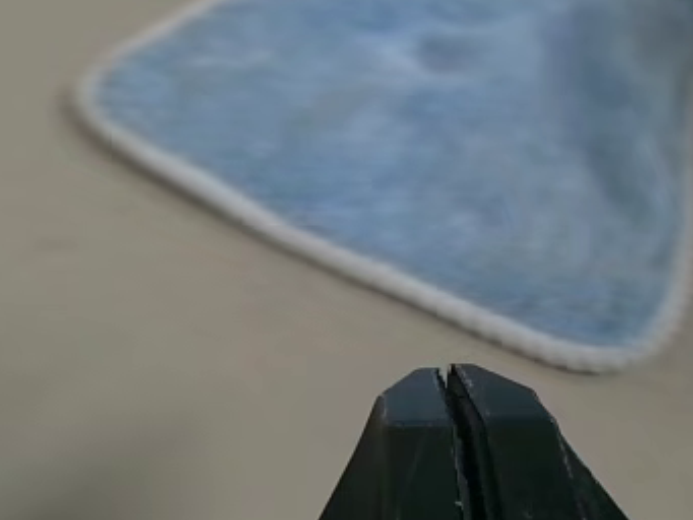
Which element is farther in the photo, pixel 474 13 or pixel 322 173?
pixel 474 13

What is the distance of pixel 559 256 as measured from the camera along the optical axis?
249 millimetres

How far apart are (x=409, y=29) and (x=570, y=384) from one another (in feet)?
0.566

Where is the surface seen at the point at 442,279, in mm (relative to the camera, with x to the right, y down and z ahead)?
(28, 6, 234)

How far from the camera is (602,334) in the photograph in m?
0.233

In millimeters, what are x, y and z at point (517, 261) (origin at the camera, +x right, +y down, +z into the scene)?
(52, 1, 244)

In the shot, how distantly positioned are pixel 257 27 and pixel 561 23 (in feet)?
0.443

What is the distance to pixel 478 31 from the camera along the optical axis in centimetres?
34.0

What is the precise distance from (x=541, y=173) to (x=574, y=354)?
0.075 metres

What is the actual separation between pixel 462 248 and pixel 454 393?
0.161 meters

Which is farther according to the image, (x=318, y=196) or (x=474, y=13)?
(x=474, y=13)

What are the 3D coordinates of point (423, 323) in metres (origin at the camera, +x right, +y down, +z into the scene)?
(0.022, 0.018, 0.228)

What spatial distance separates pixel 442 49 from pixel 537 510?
280 mm

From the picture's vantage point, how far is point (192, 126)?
26.7cm

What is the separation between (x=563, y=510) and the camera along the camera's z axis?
66 mm

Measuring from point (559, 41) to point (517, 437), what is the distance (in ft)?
0.984

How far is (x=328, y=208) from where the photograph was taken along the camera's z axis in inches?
9.76

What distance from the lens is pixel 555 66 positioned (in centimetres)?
32.8

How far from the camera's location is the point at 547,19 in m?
0.356

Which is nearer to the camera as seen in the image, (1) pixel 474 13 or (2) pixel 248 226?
(2) pixel 248 226

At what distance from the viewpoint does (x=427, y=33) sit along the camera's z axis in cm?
33.2
